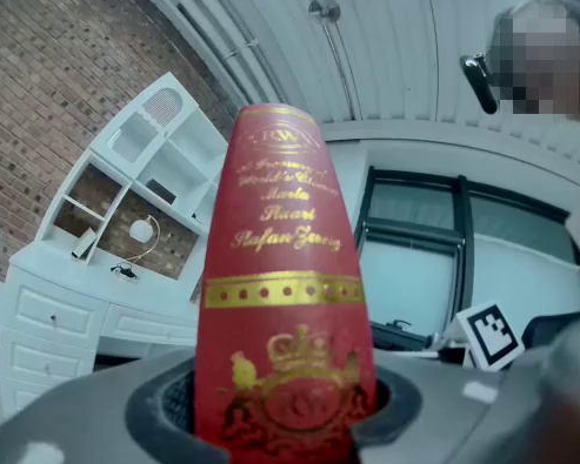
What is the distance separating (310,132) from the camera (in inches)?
4.47

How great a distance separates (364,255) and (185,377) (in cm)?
156.0

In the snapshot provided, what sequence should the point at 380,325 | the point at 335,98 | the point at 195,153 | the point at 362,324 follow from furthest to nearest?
the point at 335,98 > the point at 195,153 > the point at 380,325 > the point at 362,324

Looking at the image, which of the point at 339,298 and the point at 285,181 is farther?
the point at 285,181

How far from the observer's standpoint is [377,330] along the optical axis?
1.073 meters

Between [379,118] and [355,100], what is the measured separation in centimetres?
29.7

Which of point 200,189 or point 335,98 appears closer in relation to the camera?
point 200,189

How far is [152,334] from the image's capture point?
0.570 m

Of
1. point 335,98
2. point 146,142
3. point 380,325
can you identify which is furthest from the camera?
point 335,98

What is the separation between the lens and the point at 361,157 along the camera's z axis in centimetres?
155.5

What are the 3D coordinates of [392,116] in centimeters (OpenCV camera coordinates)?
(101.9, -115.8, 151.9)

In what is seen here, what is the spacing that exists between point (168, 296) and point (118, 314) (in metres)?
0.473

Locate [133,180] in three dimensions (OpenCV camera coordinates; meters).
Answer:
(-0.810, -0.300, 0.727)

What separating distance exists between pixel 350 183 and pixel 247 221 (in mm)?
1527

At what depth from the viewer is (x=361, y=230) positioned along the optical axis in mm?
1494

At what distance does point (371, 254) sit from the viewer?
143.6 centimetres

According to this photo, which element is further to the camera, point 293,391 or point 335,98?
point 335,98

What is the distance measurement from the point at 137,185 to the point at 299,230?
112.2 cm

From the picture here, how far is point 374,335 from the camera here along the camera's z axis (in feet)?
3.466

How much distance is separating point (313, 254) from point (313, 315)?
0.024m

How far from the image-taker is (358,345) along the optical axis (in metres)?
0.060

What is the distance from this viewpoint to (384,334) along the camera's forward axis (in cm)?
103.9

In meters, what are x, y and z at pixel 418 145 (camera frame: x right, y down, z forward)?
(1.167, -0.814, 1.389)
